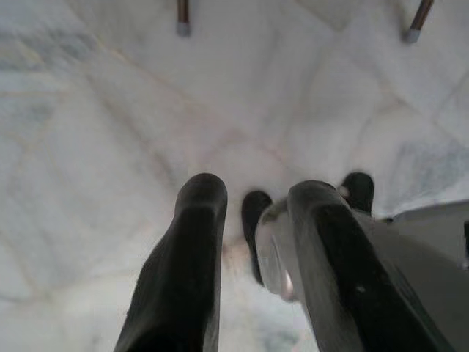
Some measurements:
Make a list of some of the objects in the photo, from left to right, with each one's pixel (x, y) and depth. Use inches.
1. black shoe: [255, 202], 22.8 in
2. black shoe: [357, 190], 23.5 in

